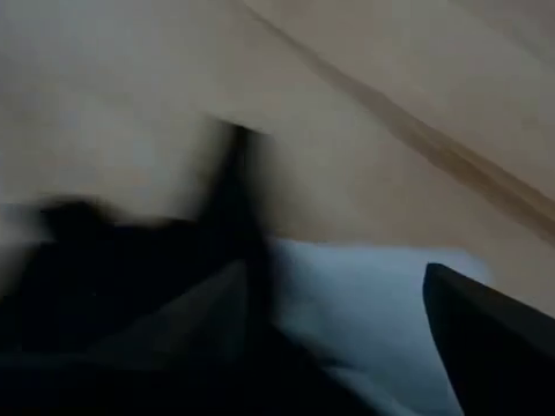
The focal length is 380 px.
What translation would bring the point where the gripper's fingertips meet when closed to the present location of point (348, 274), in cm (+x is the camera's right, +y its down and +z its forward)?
(1.6, 1.2, 6.7)

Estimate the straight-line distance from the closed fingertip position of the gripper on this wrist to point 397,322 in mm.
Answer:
72

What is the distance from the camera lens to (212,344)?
7.9 cm

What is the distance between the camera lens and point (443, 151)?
0.159 meters

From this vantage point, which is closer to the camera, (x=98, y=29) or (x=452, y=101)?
(x=452, y=101)

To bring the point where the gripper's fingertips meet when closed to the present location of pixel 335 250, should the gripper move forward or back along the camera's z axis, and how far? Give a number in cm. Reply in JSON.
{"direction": "forward", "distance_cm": 7.4}

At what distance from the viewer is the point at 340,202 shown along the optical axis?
182mm

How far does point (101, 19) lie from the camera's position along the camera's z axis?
0.219 meters

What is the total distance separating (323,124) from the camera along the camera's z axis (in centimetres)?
17.8

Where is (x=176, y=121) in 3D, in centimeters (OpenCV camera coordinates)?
(-5.5, -4.8, 21.2)

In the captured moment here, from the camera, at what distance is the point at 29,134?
26.1 centimetres

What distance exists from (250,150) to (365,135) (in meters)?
0.060

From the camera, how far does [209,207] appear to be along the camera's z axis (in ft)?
0.663

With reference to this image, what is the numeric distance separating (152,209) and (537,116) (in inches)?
7.95

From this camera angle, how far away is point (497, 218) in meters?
0.155

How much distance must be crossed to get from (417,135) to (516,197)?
4.8 centimetres

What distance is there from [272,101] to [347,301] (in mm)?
103

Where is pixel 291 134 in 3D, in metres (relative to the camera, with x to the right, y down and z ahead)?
(0.007, -0.036, 0.185)

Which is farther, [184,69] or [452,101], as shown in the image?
[184,69]

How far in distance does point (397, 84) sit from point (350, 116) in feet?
0.079

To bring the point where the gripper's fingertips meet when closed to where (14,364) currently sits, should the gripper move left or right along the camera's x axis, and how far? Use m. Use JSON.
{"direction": "left", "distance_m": 0.042}

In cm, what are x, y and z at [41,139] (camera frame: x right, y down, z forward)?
(-15.6, -4.6, 25.7)

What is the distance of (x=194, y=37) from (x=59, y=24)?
0.097m

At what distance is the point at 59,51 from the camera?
0.237 meters

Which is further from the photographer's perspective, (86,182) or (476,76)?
(86,182)
